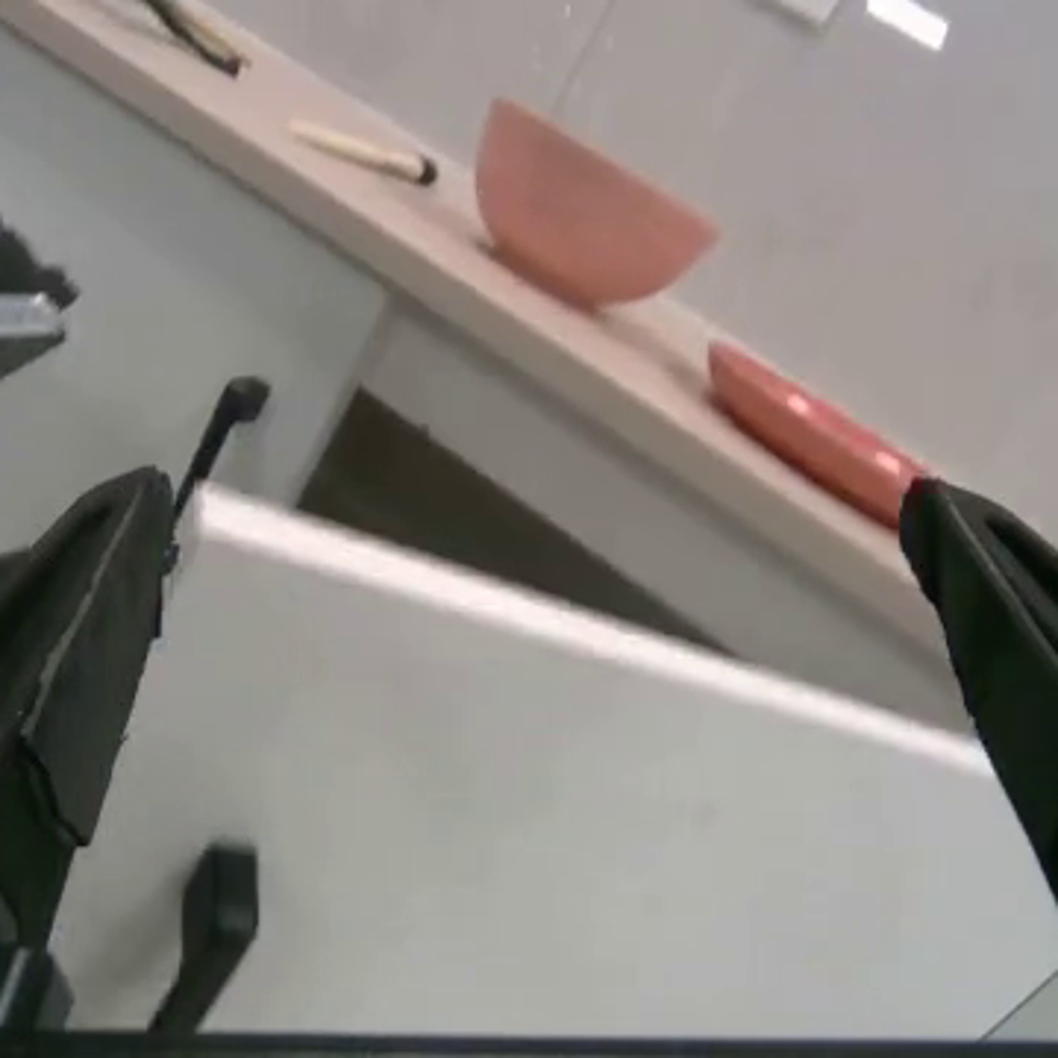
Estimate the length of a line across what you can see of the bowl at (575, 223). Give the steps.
Actual span ≈ 12.0 cm
Edges: (476, 164), (670, 281)
Span in the image = √((670 − 476)² + (281 − 164)²) = 227 px
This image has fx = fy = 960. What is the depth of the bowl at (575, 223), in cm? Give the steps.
Depth = focal length × actual span ÷ span in the image = 960 × 12.0 ÷ 227 = 50.7 cm
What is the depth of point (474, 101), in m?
0.987
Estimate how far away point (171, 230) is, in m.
0.456
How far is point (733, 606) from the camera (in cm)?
38.9
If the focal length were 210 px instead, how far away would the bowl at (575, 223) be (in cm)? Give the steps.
Depth = focal length × actual span ÷ span in the image = 210 × 12.0 ÷ 227 = 11.1 cm
